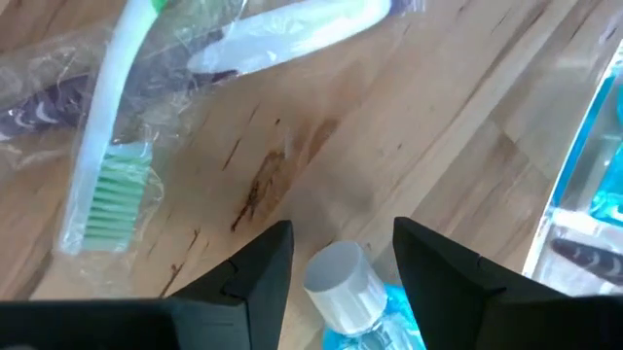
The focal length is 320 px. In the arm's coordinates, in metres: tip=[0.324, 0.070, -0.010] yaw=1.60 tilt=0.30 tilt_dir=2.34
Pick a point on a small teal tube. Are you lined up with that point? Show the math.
Small teal tube: pixel (351, 291)
Spot straight below the gripper: (347, 227)
Offset right in the picture ≈ -0.003 m
Offset up in the picture ≈ -0.014 m
Picture right, in the arm's axes = (cos(yaw), sin(yaw)) = (cos(1.60), sin(1.60)) = (-0.029, 1.000)
Picture up, in the arm's axes = (-sin(yaw), cos(yaw)) = (-1.000, -0.029)
Move = offset right · picture right + offset up · picture up = -0.003 · (-0.029, 1.000) + (-0.014) · (-1.000, -0.029) = (0.014, -0.003) m
Goal = tip + move = (0.324, 0.070) + (0.014, -0.003) = (0.338, 0.067) m
Length of the move = √(0.014² + (-0.003)²) = 0.014 m
Lined up (within 0.02 m)? 0.014 < 0.02, so yes
